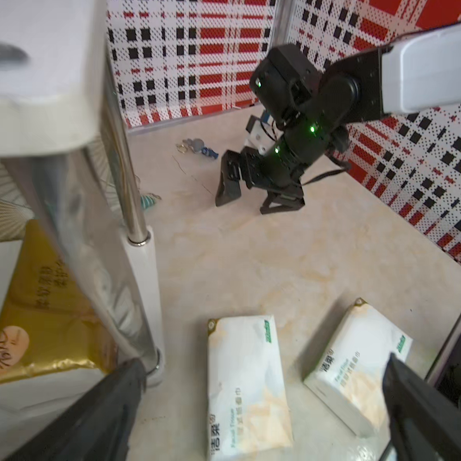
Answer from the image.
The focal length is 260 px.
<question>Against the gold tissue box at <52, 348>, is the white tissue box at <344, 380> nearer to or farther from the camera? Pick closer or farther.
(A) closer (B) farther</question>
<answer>(B) farther</answer>
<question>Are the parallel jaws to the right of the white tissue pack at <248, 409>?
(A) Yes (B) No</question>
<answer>(A) Yes</answer>
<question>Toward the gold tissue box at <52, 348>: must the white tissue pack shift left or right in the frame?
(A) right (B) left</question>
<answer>(B) left</answer>
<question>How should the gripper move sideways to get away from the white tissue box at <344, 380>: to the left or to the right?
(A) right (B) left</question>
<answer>(B) left</answer>
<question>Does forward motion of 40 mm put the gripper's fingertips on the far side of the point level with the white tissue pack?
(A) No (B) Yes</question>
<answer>(A) No</answer>
